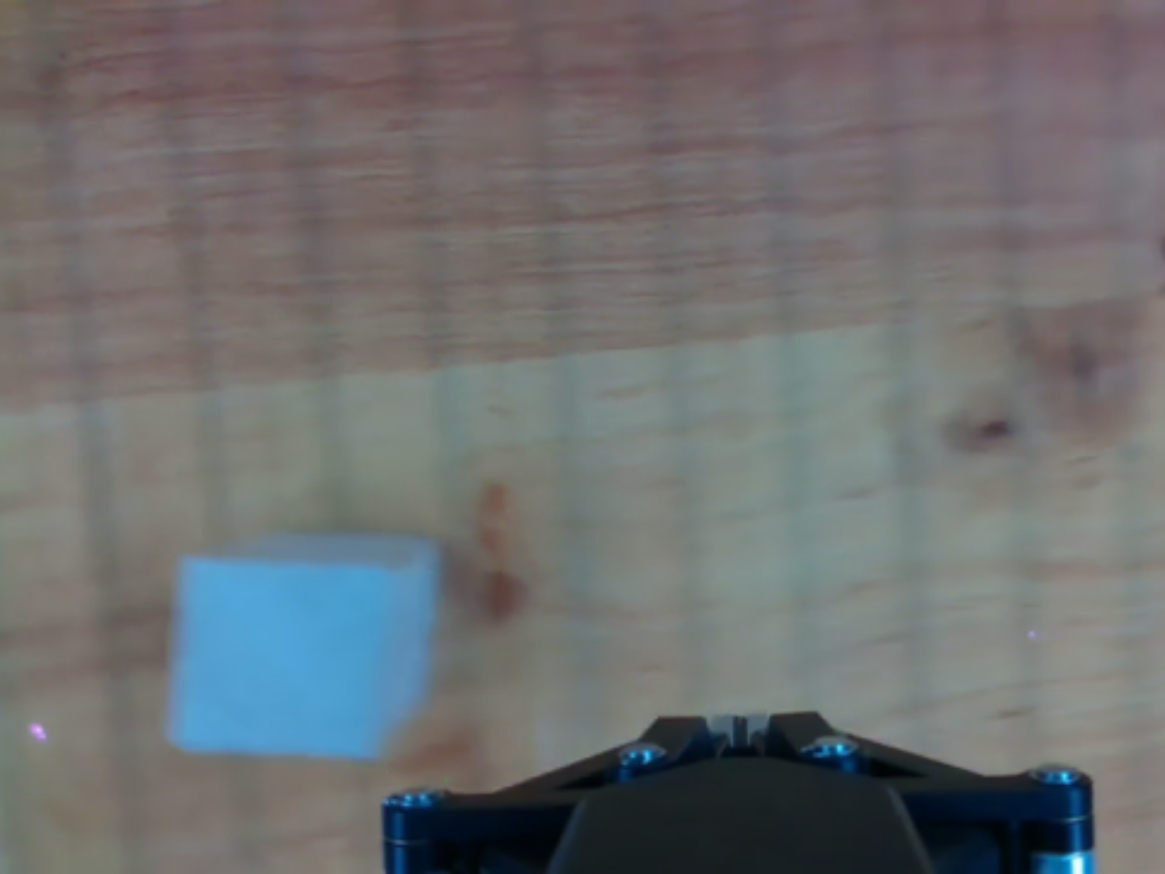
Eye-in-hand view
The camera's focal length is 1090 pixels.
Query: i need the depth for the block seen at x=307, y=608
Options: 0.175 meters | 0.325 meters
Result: 0.325 meters
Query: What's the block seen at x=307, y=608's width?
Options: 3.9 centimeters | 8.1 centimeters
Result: 8.1 centimeters
